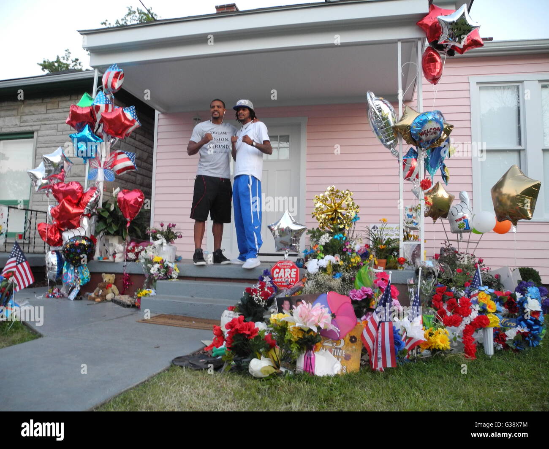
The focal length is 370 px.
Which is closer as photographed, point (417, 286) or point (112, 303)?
point (417, 286)

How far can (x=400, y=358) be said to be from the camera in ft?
8.82

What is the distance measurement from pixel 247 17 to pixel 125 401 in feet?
14.3

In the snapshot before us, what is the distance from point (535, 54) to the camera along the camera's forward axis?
19.1 feet

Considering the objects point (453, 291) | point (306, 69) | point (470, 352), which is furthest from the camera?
point (306, 69)

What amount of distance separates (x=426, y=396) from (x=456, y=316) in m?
0.94

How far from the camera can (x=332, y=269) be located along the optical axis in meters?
3.62

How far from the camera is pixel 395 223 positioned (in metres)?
5.91

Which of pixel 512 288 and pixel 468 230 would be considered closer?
pixel 512 288

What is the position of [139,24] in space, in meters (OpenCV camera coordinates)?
(-1.78, -2.64, 4.89)

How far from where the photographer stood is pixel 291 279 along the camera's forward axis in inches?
143

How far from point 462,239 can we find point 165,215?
5.01m

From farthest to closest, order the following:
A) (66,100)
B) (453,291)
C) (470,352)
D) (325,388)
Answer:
(66,100), (453,291), (470,352), (325,388)

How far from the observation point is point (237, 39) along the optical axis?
4703 mm

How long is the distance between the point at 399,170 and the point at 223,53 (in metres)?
2.70

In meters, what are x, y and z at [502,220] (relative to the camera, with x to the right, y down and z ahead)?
(2.46, -0.04, 3.99)

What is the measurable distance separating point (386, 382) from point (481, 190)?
4690mm

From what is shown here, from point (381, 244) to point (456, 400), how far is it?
7.42 ft

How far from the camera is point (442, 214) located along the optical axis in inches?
172

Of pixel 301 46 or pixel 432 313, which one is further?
pixel 301 46

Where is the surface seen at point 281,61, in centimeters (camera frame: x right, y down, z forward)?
(9, -226, 512)

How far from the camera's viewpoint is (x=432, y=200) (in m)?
4.29

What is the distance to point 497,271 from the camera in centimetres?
450
